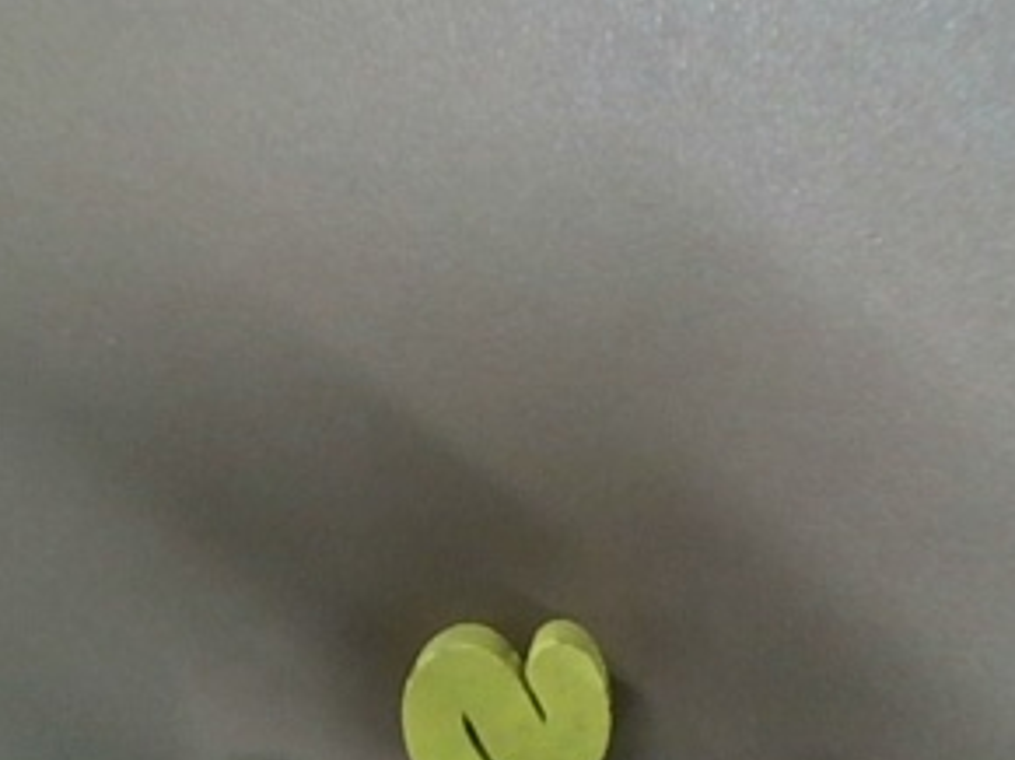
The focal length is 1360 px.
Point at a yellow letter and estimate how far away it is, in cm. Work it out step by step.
Location: (470, 712)
Edge pixels: (403, 716), (609, 708)
Apparent size = sqrt((609 - 403)^2 + (716 - 708)^2) = 206 px
Physical size ≈ 2.4 cm
Distance = focal length * physical size / apparent size = 1360 * 2.4 / 206 = 15.8 cm
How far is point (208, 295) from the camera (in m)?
0.162
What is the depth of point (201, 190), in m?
0.160
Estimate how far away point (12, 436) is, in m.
0.165
